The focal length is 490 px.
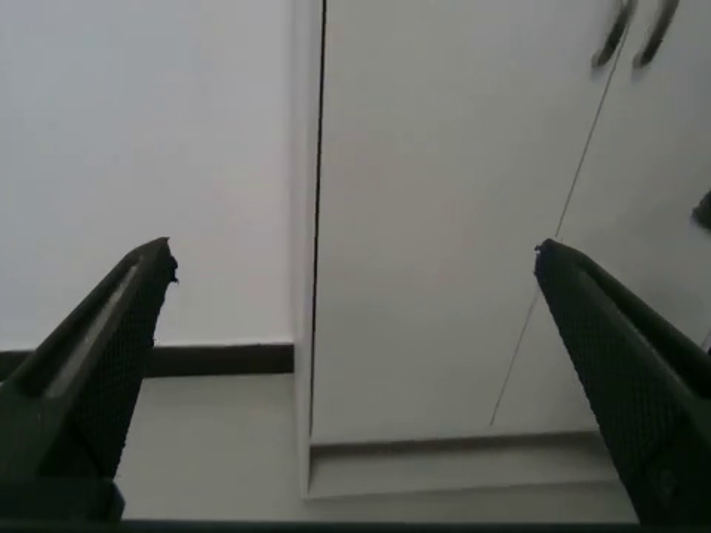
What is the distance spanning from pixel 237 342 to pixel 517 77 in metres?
0.532

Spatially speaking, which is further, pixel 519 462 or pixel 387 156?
pixel 519 462

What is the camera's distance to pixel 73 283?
2.047 feet

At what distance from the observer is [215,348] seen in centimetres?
70.9

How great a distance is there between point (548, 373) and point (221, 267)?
434 mm

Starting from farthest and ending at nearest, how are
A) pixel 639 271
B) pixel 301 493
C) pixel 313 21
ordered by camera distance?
pixel 301 493 > pixel 639 271 > pixel 313 21

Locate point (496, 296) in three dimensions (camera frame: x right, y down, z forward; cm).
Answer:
(13.6, 3.0, 47.9)

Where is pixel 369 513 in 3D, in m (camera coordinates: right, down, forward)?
(0.016, 0.317, 0.608)

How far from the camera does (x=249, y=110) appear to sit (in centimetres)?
56.1

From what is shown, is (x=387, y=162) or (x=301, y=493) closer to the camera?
(x=387, y=162)

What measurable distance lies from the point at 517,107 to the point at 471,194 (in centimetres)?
7.5

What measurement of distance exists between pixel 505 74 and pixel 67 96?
468 mm

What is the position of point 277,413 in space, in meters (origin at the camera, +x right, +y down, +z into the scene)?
(-0.117, 0.218, 0.694)

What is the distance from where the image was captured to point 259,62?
54.1cm

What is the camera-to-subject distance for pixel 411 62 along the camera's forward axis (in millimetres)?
344

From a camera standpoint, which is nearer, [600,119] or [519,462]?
[600,119]

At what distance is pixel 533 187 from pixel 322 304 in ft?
0.689

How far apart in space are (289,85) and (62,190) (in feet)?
1.012

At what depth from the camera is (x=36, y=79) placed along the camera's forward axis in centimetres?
50.3

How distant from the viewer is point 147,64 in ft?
1.702

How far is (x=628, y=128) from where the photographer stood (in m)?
0.402

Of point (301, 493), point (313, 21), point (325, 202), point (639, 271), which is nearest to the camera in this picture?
point (313, 21)

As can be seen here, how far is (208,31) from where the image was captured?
51.7cm
